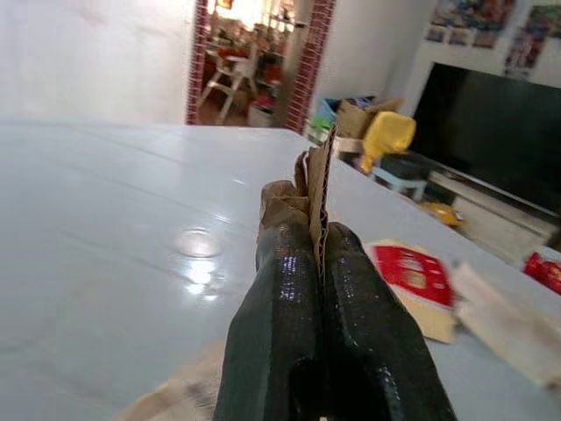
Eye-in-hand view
How far into the scene is the spot at pixel column 50, row 408, counting from the camera? Give it in m.
=> around 0.196 m
How far into the scene is the spot at pixel column 118, row 383, counting from the camera? Give it in m.
=> around 0.216 m
How far into the scene is the spot at pixel column 100, row 405, counting from the camera? Give it in m.
=> around 0.202 m
How far into the scene is the spot at pixel column 392, row 253, counting from the camera? Give it in m.
=> around 0.375 m
